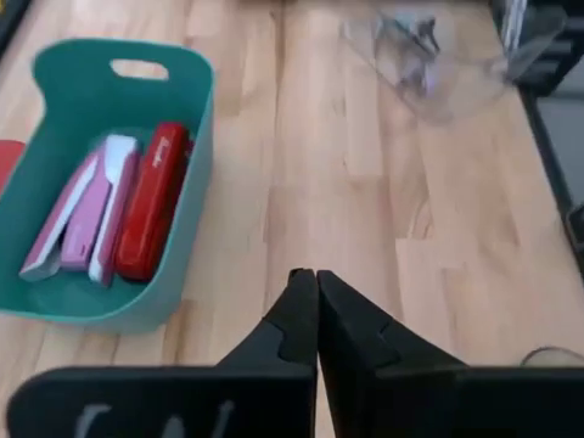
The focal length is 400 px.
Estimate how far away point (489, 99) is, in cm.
53.3
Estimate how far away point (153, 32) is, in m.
0.58
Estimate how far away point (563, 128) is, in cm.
60.5
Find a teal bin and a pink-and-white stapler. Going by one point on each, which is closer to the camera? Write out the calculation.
Teal bin: at (101, 102), depth ≈ 43.6 cm
Pink-and-white stapler: at (88, 208), depth ≈ 39.5 cm
Depths: 39.5 < 43.6
Closer to the camera: pink-and-white stapler
